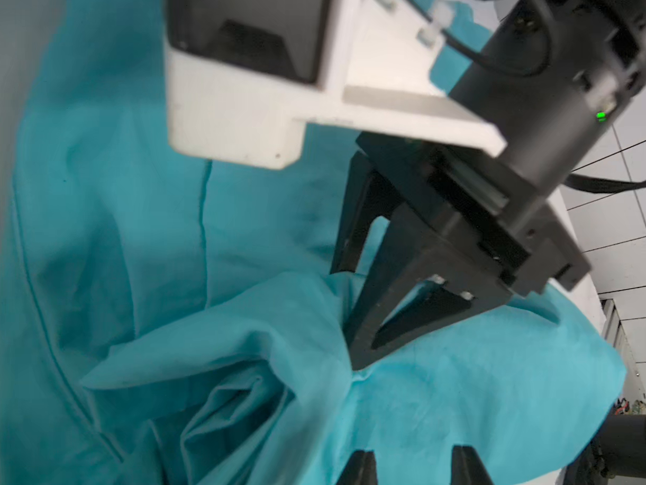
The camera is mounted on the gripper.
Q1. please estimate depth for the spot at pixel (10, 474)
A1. About 13.1 cm.

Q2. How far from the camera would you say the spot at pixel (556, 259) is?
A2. Around 10.8 cm.

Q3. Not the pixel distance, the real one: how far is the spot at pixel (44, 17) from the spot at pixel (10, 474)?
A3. I'd say 15.5 cm.

